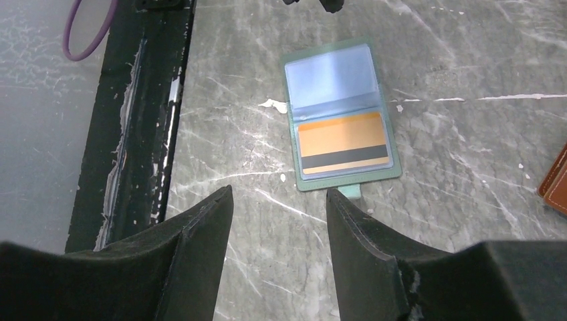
### Would the brown wallet at (551, 190) survive a crop that discards the left half of the image?
Yes

### If the brown wallet at (551, 190) were pushed straight toward the tan credit card at (341, 142), which way would it move from the camera's view, right or left?
Left

